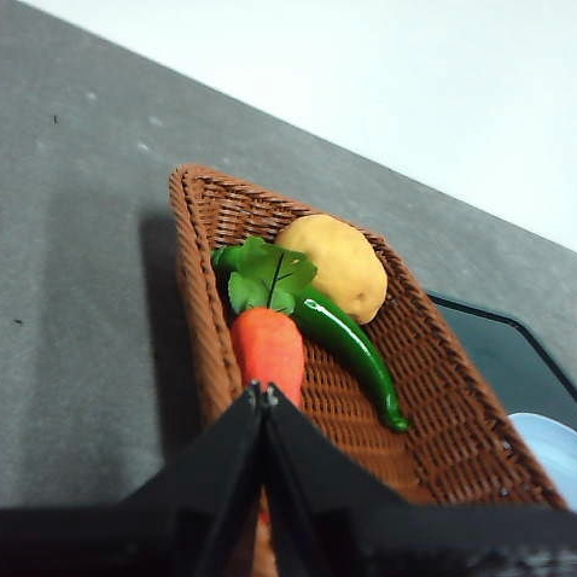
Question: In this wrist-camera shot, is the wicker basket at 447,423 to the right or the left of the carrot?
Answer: right

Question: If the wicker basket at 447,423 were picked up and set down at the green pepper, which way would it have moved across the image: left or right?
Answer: left

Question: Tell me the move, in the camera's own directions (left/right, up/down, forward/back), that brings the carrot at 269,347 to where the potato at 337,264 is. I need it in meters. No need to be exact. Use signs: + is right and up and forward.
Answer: [0.05, 0.05, 0.09]

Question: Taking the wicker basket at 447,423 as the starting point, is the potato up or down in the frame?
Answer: up

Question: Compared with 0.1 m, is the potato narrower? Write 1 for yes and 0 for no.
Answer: 1

